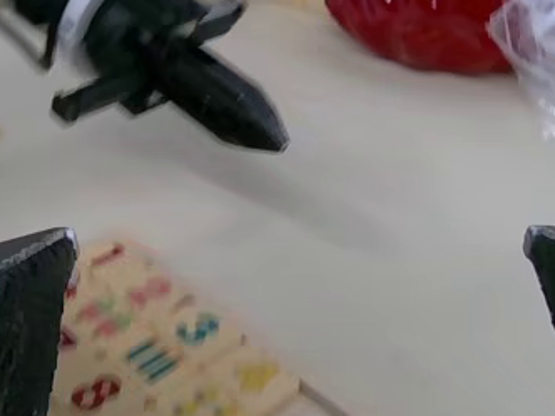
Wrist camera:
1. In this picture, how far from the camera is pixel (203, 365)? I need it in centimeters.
Looks like 28.9 centimeters.
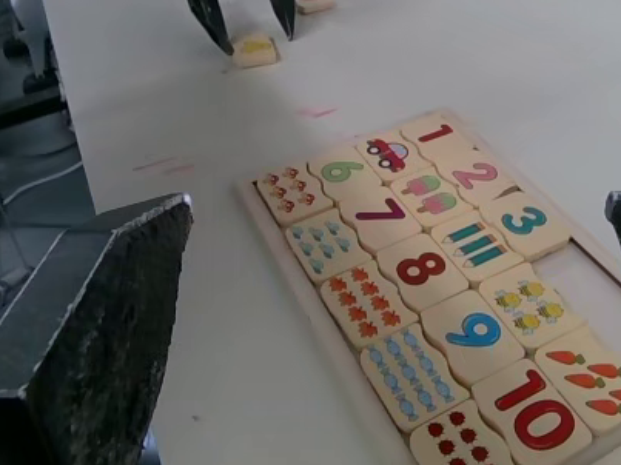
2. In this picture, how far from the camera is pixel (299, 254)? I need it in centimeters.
Looks like 27.6 centimeters.
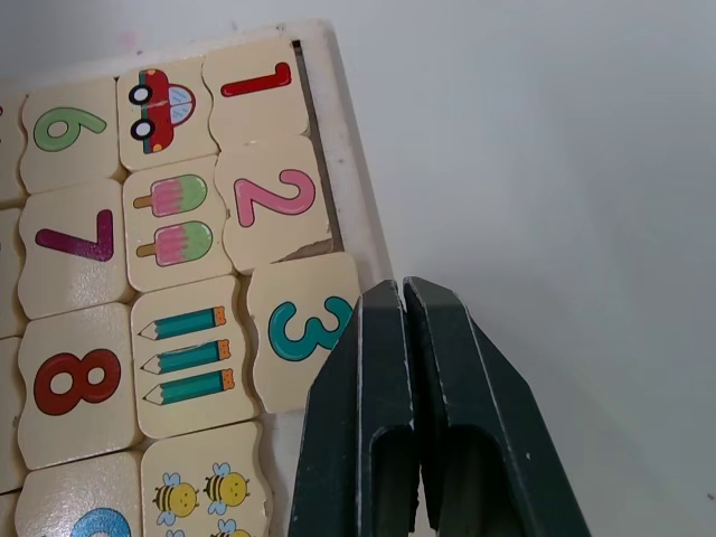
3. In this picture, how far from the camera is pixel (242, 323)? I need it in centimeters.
Looks like 11.0 centimeters.
